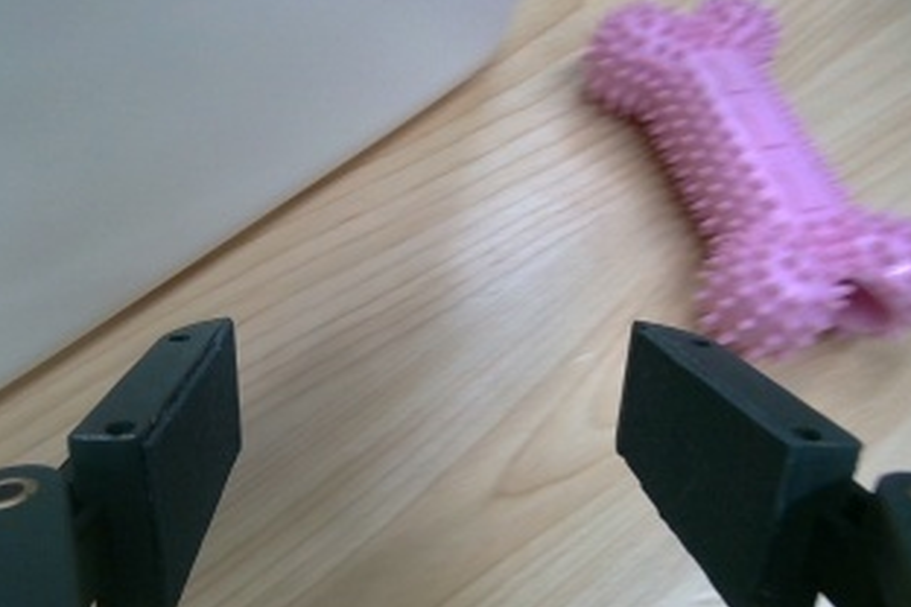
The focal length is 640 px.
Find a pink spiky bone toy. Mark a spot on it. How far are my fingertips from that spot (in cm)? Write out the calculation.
Where the fingertips would meet: at (425, 369), depth ~ 11.4 cm
Pink spiky bone toy: at (819, 267), depth ~ 15.1 cm
Ahead = object depth - fingertip depth = 15.1 - 11.4 = 3.7 cm
Right of the fingertips ~ 9.8 cm
Down from the fingertips ~ -2.2 cm
Total distance = sqrt(ahead**2 + right**2 + down**2) = sqrt(3.7**2 + 9.8**2 + (-2.2)**2) = 10.7 cm
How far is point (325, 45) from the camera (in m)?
0.14
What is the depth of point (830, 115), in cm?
20.9
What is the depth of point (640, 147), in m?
0.20
